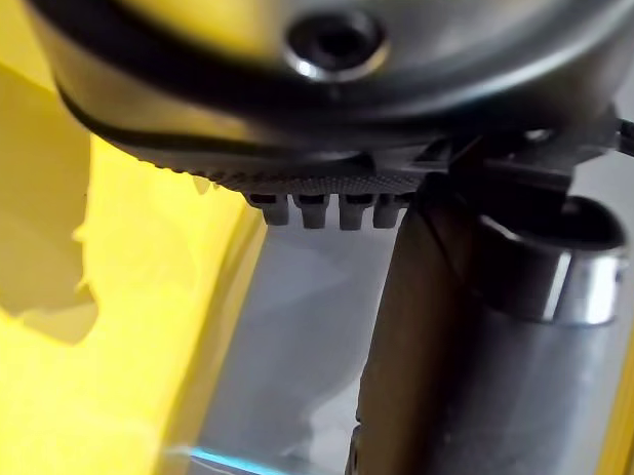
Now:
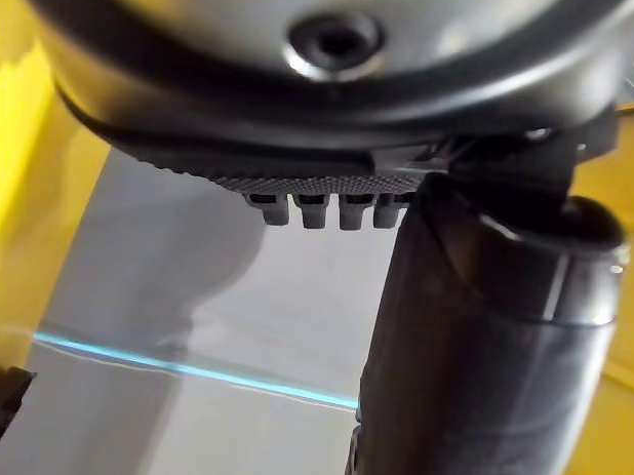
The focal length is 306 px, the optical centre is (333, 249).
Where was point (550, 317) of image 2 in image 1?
moved
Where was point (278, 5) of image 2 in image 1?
moved
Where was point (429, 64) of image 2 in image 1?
moved
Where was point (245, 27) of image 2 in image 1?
moved
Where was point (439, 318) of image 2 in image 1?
on the gripper
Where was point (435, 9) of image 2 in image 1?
moved
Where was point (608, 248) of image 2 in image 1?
on the gripper
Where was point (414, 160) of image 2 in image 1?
on the gripper
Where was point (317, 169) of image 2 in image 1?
on the gripper
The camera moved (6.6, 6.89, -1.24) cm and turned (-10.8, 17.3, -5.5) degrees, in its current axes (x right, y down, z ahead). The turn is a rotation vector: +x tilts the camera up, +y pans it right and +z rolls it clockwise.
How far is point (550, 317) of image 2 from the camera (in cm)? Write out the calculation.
In image 1: it moved, so can't triangulate
Estimated depth ≈ 4.3 cm
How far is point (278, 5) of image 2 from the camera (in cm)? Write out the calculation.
In image 1: it moved, so can't triangulate
Estimated depth ≈ 3.9 cm
